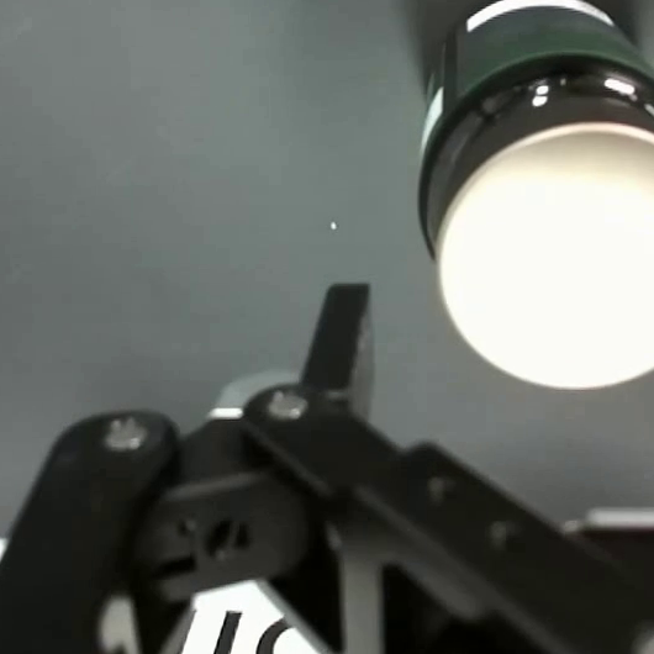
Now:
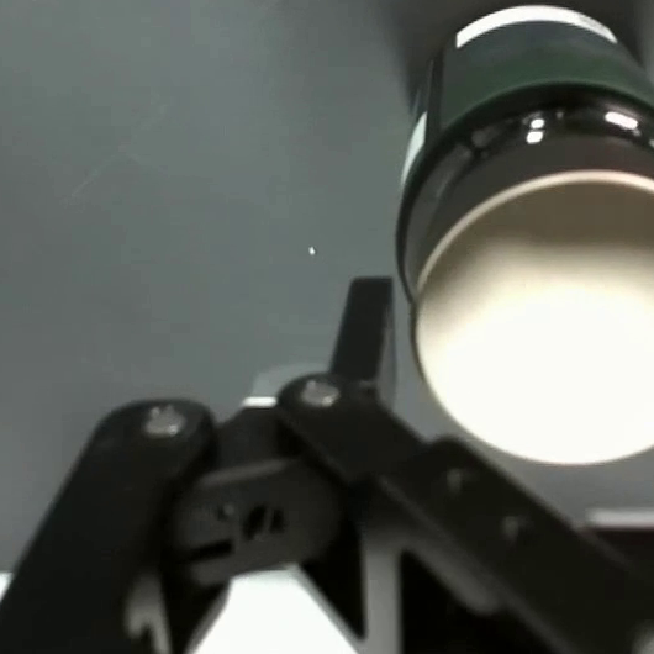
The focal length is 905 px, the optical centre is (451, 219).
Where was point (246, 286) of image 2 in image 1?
[270, 263]
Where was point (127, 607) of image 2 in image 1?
on the gripper
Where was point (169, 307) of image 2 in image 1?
[198, 284]
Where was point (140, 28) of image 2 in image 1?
[174, 20]
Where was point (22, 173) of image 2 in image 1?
[64, 156]
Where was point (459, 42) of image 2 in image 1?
[470, 26]
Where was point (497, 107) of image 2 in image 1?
[507, 77]
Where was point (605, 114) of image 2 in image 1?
[604, 80]
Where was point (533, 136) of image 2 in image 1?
[539, 100]
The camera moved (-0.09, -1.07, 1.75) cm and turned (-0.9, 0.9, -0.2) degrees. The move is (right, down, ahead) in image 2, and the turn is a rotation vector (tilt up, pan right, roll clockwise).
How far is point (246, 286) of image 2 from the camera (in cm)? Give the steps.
Match in image 1: (270, 263)
Lens distortion: small
With the camera's turn undone = (270, 263) rotated by (0.9, -0.9, 0.2) degrees = (255, 248)
Shift in y = 248 - 286 = -38 px
Pixels from centre = 248 - 219 = 29 px
Depth = (focal length × move down - pixels from centre × move ahead) / shift = (905 × (-1.07) - 29 × 1.75) / (-38) = (-968.35 - 50.75) / (-38) = -1019.1 / (-38) = 26.8 cm
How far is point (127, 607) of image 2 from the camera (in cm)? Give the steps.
Match in image 1: it moves with the camera, so can't triangulate
Depth by eye ≈ 8.2 cm
